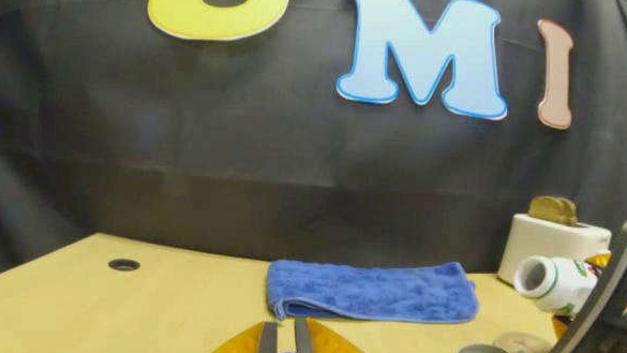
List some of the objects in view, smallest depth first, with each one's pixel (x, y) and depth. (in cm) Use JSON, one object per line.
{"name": "blue towel", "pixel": [444, 293], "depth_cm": 51.4}
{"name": "white tissue box", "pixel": [528, 235], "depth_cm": 58.6}

